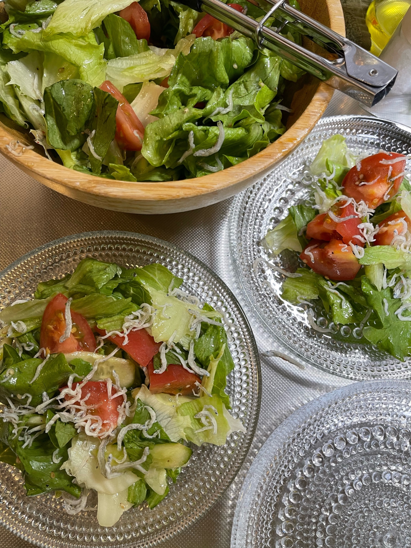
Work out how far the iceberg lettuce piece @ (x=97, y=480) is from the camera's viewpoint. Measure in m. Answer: 0.351 meters.
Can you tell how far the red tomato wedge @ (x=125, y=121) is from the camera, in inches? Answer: 14.2 inches.
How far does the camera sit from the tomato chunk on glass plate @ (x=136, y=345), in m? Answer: 0.365 meters.
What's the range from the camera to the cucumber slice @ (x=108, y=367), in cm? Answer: 36.5 centimeters.
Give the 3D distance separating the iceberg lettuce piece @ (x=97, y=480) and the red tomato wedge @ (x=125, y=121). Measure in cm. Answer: 22.0 centimeters.
